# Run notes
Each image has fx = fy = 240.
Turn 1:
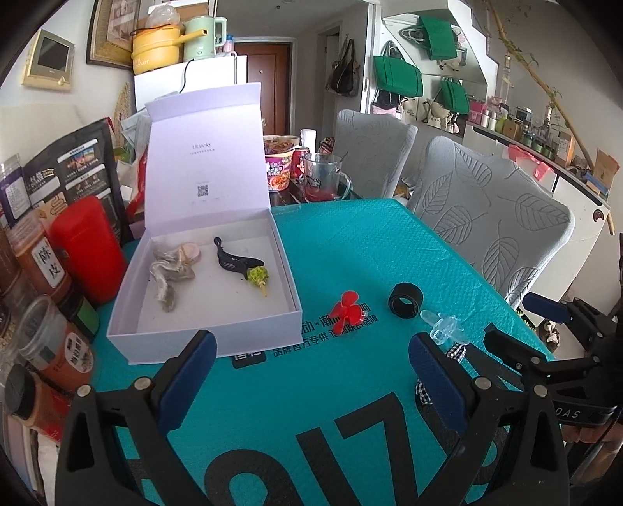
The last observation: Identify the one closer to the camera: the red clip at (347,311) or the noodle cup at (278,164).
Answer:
the red clip
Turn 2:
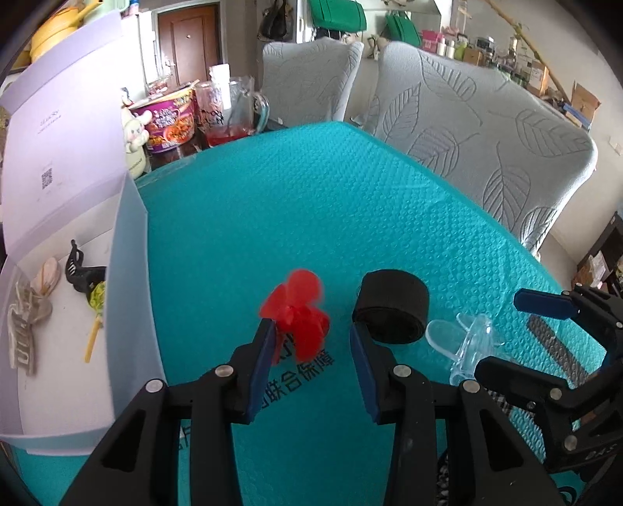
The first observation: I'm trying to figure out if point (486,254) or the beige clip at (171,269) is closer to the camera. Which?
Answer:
the beige clip at (171,269)
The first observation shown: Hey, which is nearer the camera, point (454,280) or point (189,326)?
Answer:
point (189,326)
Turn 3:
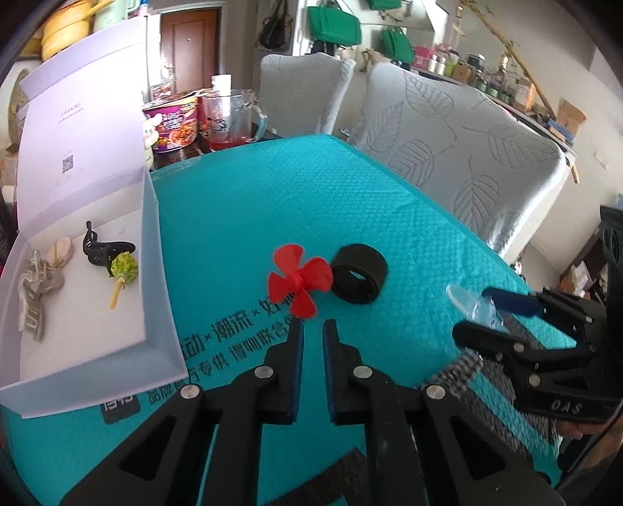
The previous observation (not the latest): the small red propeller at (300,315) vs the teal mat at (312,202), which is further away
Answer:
the teal mat
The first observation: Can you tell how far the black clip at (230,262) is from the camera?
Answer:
~33.3 cm
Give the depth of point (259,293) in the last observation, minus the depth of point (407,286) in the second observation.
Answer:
6.5 cm
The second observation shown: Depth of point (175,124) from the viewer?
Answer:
~31.4 cm
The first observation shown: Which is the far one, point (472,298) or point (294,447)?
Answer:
point (472,298)
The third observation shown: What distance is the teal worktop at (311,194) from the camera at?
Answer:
~26.9 cm
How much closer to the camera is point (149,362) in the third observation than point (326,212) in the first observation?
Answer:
37.0 cm
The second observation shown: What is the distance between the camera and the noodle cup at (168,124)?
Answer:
~30.3 cm
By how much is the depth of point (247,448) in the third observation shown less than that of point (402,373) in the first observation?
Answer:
18.9 cm
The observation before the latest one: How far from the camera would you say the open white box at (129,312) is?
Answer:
~10.5 cm
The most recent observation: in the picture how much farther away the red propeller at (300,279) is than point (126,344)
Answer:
~7.7 cm
